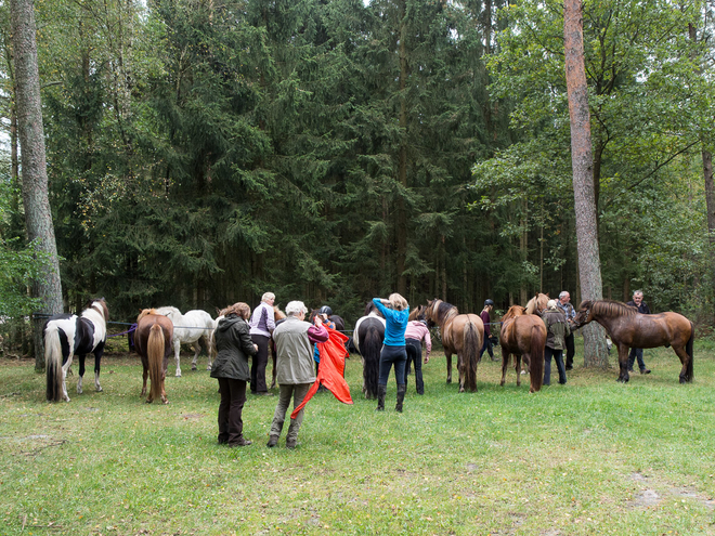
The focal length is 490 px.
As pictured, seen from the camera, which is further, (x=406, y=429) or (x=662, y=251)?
(x=662, y=251)

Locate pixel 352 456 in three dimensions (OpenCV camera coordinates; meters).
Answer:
(-0.05, 2.12, 5.54)

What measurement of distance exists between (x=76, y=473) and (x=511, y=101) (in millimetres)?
21945

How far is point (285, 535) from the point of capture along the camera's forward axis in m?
3.72

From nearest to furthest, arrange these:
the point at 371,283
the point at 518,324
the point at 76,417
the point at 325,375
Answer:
1. the point at 325,375
2. the point at 76,417
3. the point at 518,324
4. the point at 371,283

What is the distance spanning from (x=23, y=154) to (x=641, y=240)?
20.3 metres

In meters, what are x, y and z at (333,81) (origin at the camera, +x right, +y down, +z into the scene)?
(-0.99, -7.56, 19.94)

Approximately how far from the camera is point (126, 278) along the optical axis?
15648 millimetres

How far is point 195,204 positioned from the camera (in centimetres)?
1677

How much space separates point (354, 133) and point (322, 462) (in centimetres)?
1659

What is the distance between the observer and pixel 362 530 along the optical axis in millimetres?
3777

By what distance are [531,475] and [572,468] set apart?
1.71 ft

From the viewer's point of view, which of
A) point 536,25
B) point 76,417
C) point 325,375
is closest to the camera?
point 325,375

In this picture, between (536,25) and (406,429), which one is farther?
(536,25)

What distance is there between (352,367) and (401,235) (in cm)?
798

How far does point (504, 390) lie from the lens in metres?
9.72

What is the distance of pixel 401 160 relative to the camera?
21.0 metres

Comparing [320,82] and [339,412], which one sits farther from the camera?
[320,82]

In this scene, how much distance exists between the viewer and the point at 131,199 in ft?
51.6

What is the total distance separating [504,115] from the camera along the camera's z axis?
22359mm

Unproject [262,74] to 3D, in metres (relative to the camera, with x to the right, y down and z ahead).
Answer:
(-3.47, -7.11, 18.00)

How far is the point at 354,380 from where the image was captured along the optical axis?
38.5 ft

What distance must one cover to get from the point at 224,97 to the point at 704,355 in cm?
1786
